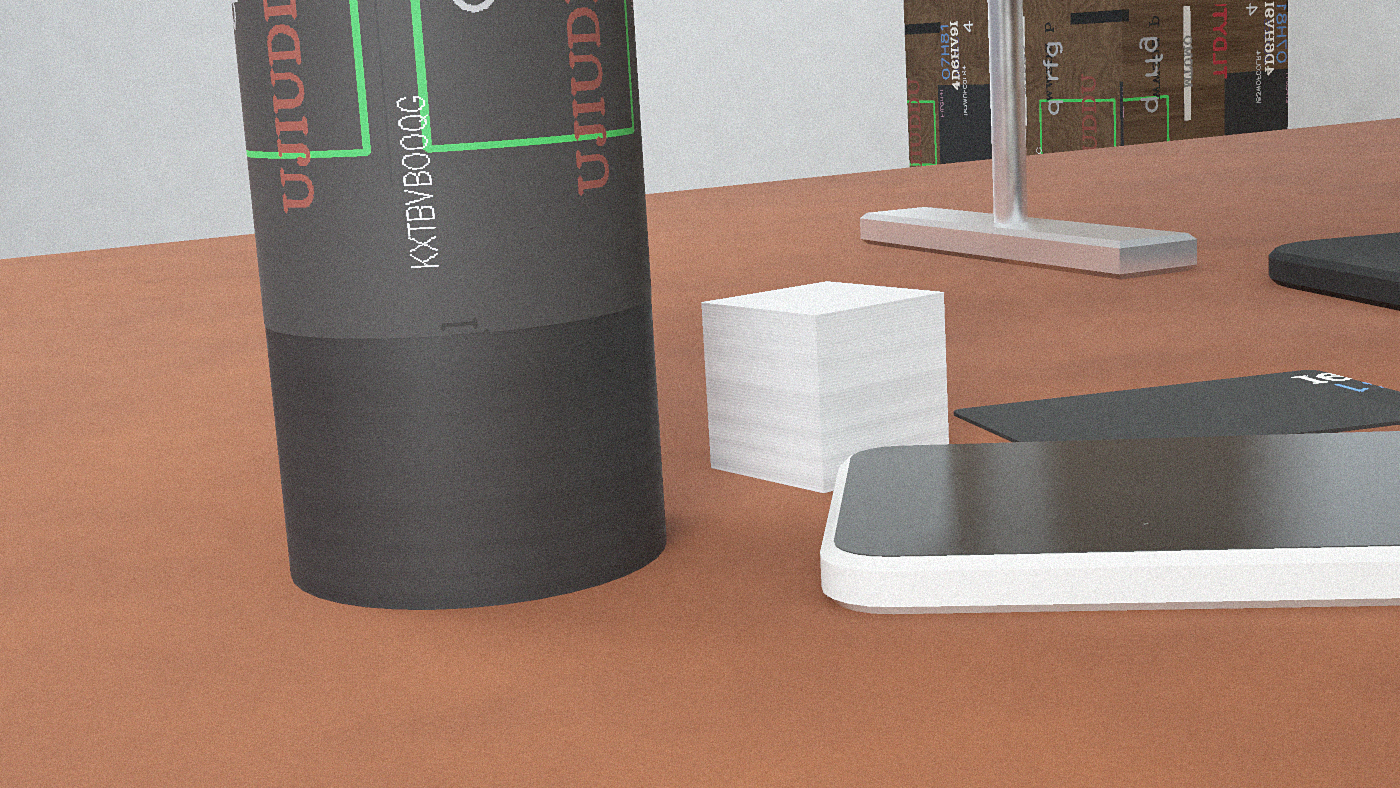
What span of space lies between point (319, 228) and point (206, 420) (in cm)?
17.7

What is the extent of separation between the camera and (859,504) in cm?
27.9

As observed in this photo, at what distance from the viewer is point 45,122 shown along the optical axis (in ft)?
10.503

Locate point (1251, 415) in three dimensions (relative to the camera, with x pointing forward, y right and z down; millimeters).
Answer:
(359, 108, 4)

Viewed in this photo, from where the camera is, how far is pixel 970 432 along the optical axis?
0.363 metres

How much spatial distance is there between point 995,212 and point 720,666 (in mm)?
428

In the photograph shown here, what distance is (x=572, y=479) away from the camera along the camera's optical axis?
26.8cm

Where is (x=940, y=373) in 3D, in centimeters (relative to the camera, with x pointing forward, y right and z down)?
(33.6, 4.4, -0.4)

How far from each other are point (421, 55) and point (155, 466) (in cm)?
15.8

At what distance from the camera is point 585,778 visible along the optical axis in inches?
7.90

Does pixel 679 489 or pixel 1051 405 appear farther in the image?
pixel 1051 405

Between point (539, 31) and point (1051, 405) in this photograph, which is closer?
point (539, 31)

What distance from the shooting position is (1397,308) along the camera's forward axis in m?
0.478

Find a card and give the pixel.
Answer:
(1198, 410)

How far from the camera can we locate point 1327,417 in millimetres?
354

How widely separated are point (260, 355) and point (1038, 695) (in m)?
0.344

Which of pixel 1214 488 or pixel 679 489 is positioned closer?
pixel 1214 488

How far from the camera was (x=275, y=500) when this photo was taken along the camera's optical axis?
0.340 m
